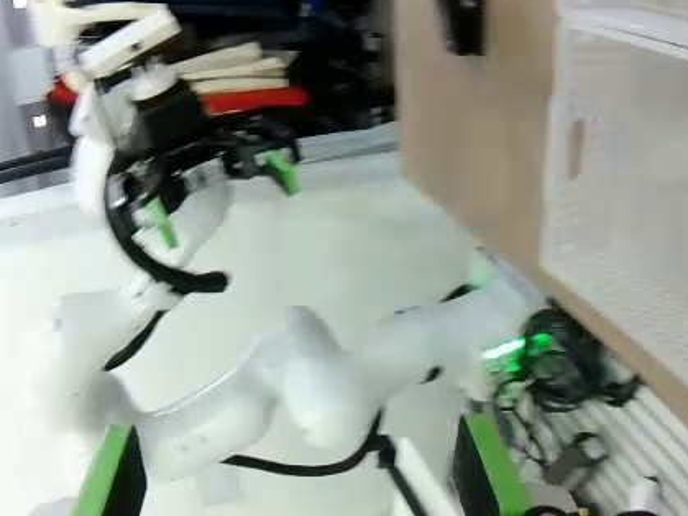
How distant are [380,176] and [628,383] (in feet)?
3.956

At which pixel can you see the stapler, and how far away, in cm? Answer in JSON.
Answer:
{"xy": [458, 4], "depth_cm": 58.9}

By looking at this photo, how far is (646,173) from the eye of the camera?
44.8 cm

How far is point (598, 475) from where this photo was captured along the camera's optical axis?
76.2cm

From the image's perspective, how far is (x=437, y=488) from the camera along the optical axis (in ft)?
3.772

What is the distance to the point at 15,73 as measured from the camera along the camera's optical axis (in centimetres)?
461.1

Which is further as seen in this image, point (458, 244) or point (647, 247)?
point (458, 244)

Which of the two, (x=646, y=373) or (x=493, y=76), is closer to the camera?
(x=646, y=373)

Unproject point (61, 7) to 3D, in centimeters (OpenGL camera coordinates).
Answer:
(-77.8, 70.9, -143.5)

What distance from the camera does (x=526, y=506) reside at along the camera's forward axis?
0.101 metres

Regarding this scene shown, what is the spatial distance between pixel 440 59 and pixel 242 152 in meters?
0.356

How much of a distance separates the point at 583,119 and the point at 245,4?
136.0 centimetres

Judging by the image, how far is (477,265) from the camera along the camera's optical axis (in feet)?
3.330

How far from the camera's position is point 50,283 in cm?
163.2

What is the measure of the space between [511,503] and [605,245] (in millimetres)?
452

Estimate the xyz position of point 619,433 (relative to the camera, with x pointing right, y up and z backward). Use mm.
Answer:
(375, -232, -722)

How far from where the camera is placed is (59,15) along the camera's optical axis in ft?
4.761

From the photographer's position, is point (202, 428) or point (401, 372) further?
point (401, 372)
